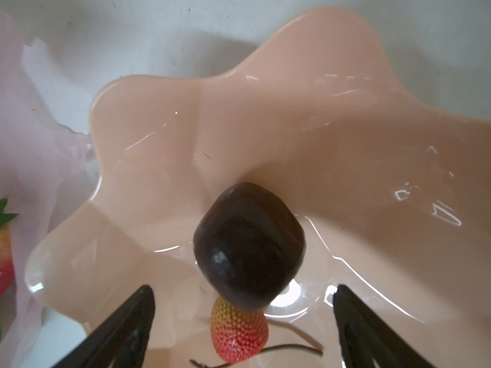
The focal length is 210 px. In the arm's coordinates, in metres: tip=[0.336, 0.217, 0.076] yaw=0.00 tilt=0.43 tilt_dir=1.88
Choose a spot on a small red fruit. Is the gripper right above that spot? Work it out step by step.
Small red fruit: at (237, 333)
Where the gripper would land: (241, 287)
Error right in the picture ≈ -0.006 m
Error up in the picture ≈ -0.043 m
Picture right, in the arm's axes = (cos(yaw), sin(yaw)) = (cos(0.00), sin(0.00)) = (1.000, 0.000)
Picture up, in the arm's axes = (-sin(yaw), cos(yaw)) = (0.000, 1.000)
Move = error right × picture right + error up × picture up = -0.006 × (1.000, 0.000) + (-0.043) × (0.000, 1.000) = (-0.006, -0.043) m
Target = tip + move = (0.336, 0.217) + (-0.006, -0.043) = (0.330, 0.174) m
Distance to move = √((-0.006)² + (-0.043)²) = 0.043 m
Lined up (within 0.02 m)? 0.043 ≥ 0.02, so no
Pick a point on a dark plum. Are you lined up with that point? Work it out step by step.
Dark plum: at (249, 244)
Where the gripper would land: (241, 287)
Error right in the picture ≈ 0.004 m
Error up in the picture ≈ 0.020 m
Picture right, in the arm's axes = (cos(yaw), sin(yaw)) = (cos(0.00), sin(0.00)) = (1.000, 0.000)
Picture up, in the arm's axes = (-sin(yaw), cos(yaw)) = (0.000, 1.000)
Move = error right × picture right + error up × picture up = 0.004 × (1.000, 0.000) + 0.020 × (0.000, 1.000) = (0.004, 0.020) m
Target = tip + move = (0.336, 0.217) + (0.004, 0.020) = (0.340, 0.237) m
Distance to move = √(0.004² + 0.020²) = 0.02040 m
Lined up (within 0.02 m)? 0.02040 ≥ 0.02, so no
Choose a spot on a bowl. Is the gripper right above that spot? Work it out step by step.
Bowl: at (260, 124)
Where the gripper would land: (241, 287)
Error right in the picture ≈ 0.009 m
Error up in the picture ≈ 0.075 m
Picture right, in the arm's axes = (cos(yaw), sin(yaw)) = (cos(0.00), sin(0.00)) = (1.000, 0.000)
Picture up, in the arm's axes = (-sin(yaw), cos(yaw)) = (0.000, 1.000)
Move = error right × picture right + error up × picture up = 0.009 × (1.000, 0.000) + 0.075 × (0.000, 1.000) = (0.009, 0.075) m
Target = tip + move = (0.336, 0.217) + (0.009, 0.075) = (0.345, 0.292) m
Distance to move = √(0.009² + 0.075²) = 0.076 m
Lined up (within 0.02 m)? 0.076 ≥ 0.02, so no
